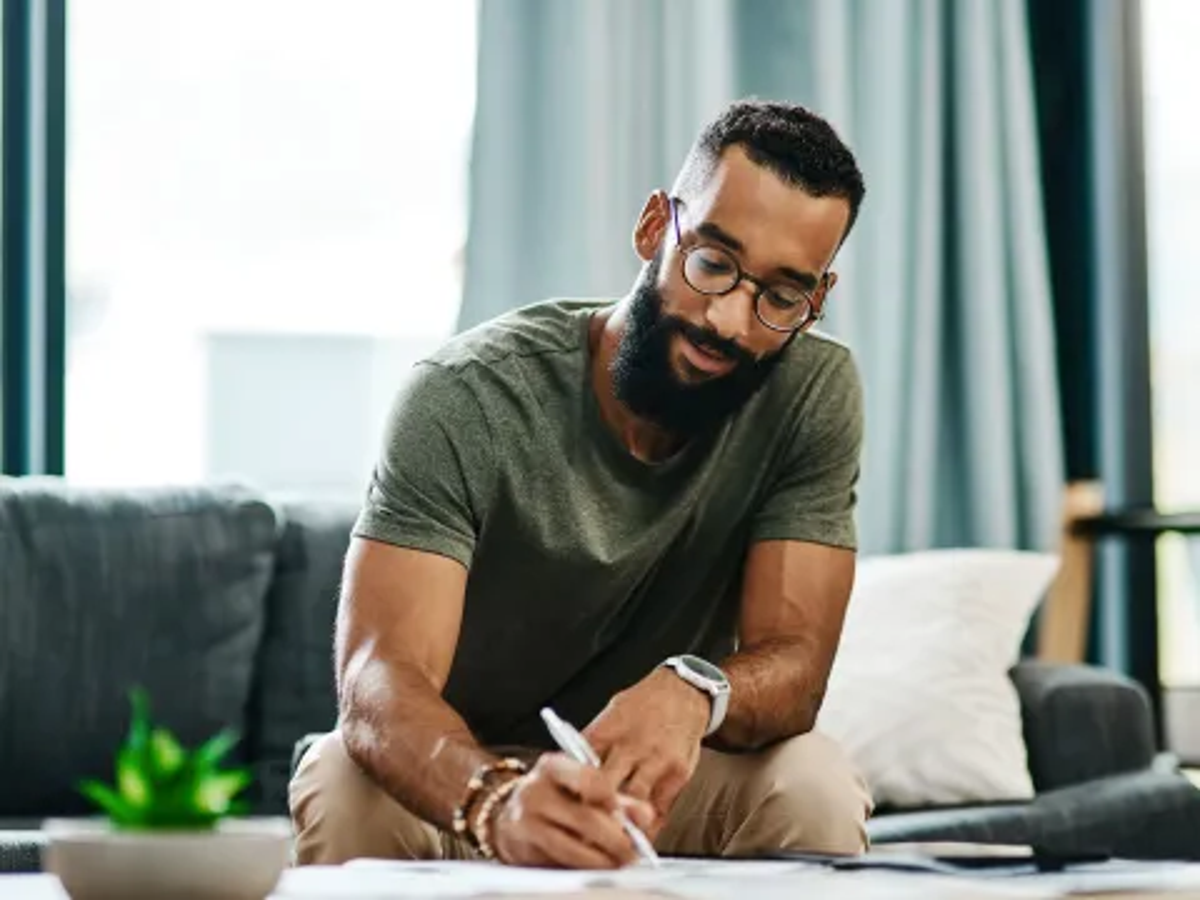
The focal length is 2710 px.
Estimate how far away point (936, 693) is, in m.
2.917
